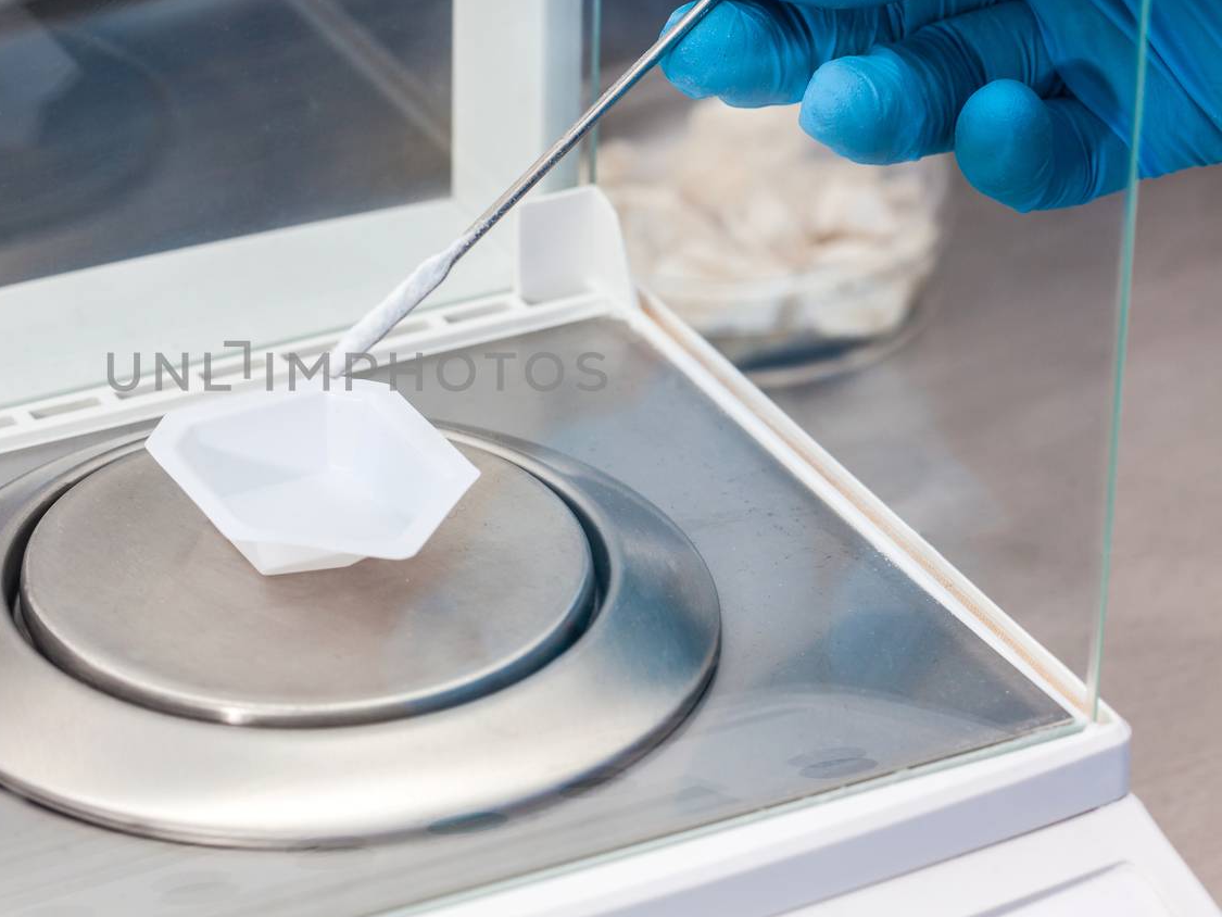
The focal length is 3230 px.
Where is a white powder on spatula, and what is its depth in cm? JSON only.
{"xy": [392, 309], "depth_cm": 53.9}
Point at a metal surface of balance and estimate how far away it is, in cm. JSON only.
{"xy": [306, 660], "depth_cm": 47.4}
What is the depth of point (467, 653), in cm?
47.6
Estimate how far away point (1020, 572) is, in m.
0.52
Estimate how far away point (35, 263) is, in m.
0.56
